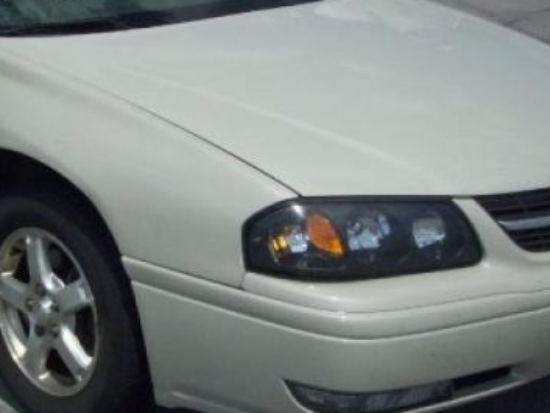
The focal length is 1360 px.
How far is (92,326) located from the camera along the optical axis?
3.73 metres

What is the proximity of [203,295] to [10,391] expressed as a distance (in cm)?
97

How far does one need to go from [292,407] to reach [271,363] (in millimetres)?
126

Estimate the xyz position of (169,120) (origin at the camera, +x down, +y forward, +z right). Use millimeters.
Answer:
(-219, 3476, -270)

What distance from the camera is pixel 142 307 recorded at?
3.46 meters

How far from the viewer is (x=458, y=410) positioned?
4.10 meters

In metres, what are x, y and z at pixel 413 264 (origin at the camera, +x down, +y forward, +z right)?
(0.14, 3.33, 0.33)

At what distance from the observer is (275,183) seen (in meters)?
3.29

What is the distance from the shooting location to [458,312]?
3301 millimetres

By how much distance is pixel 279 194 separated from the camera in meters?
3.27

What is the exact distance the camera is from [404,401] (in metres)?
3.35

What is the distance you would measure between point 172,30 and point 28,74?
55cm

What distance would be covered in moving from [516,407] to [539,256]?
0.77m

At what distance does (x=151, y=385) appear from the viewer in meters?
3.63

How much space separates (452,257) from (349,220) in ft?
0.91

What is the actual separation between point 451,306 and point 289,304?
0.39m

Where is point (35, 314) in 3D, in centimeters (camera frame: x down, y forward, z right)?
(30, 380, -67)

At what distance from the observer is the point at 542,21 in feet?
37.1
